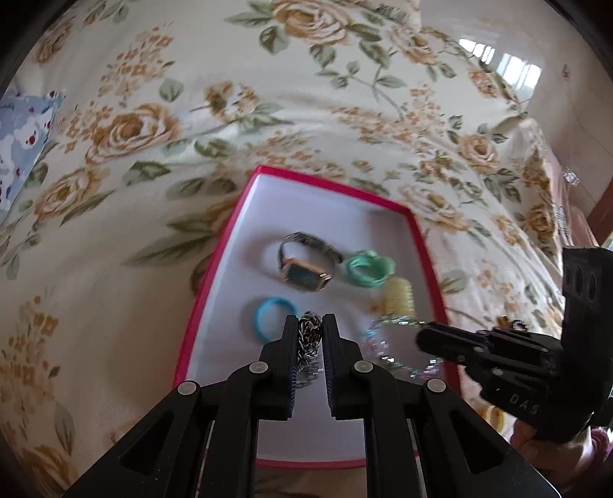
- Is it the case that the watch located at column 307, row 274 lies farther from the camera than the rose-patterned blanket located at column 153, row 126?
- no
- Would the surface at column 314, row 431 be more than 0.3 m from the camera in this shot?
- no
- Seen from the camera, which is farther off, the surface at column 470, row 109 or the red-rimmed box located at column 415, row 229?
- The surface at column 470, row 109.
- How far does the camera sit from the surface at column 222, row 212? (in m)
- Depth: 0.241 m.
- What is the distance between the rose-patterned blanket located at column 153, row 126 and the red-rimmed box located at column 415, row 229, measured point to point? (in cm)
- About 44.9 cm, straight-line.
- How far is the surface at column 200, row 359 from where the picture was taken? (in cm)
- It's about 14.8 cm away.
